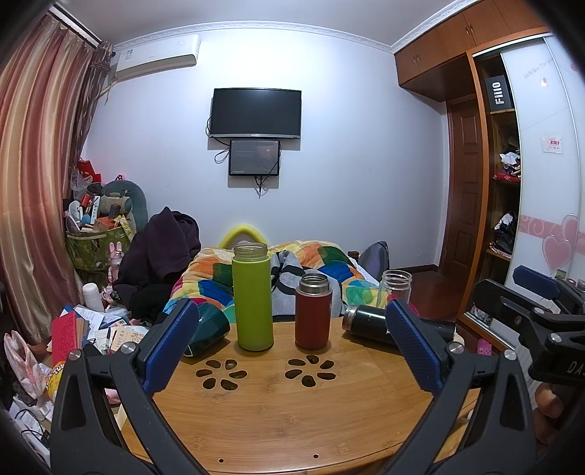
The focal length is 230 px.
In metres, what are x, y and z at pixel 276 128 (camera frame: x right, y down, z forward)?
(-0.130, -0.879, 1.681)

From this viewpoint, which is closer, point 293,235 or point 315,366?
point 315,366

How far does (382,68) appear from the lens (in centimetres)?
173.8

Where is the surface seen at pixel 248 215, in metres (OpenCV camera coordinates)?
(-0.371, -0.174, 1.868)

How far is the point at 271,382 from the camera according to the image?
27.4 cm

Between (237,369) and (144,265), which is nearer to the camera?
(237,369)

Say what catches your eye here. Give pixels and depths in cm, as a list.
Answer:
- shorter red cup (313, 311): 34.0 cm
- round bamboo desk (278, 412): 21.6 cm
- TV (256, 113): 162.0 cm

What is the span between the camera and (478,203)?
1.676 meters

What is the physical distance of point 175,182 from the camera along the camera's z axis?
1681mm

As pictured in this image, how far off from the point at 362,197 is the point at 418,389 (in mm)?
1929

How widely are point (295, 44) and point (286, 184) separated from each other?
1.428m

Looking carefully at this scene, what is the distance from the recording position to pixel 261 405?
22.7 centimetres

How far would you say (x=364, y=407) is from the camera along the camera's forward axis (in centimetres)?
21.7

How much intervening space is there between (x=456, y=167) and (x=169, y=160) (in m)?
2.896

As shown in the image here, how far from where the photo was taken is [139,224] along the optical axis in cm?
154.2

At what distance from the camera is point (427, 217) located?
2.210 metres

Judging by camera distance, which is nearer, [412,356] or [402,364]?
[412,356]

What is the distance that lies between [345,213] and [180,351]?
2.021m
